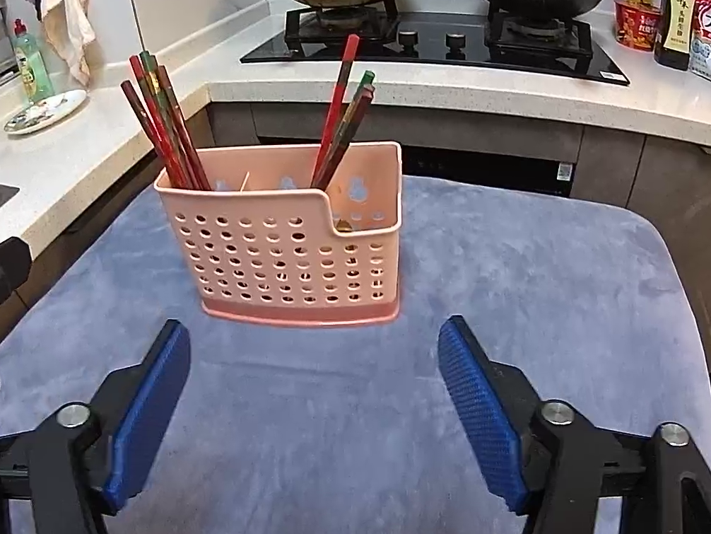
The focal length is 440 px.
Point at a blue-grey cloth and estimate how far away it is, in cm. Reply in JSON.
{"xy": [317, 512], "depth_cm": 25.0}
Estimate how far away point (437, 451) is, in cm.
27.6
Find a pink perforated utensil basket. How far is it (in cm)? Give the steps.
Position in the image: (266, 253)
Endpoints: (177, 239), (399, 232)
Span in the image = √((399 − 177)² + (239 − 232)²) = 222 px
Real span ≈ 17.8 cm
Depth = focal length × real span / span in the image = 440 × 17.8 / 222 = 35.3 cm
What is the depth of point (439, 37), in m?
0.858
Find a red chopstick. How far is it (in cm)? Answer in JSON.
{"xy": [353, 39], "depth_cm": 31.1}
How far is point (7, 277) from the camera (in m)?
0.125
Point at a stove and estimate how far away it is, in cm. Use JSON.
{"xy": [497, 39], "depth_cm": 79.3}
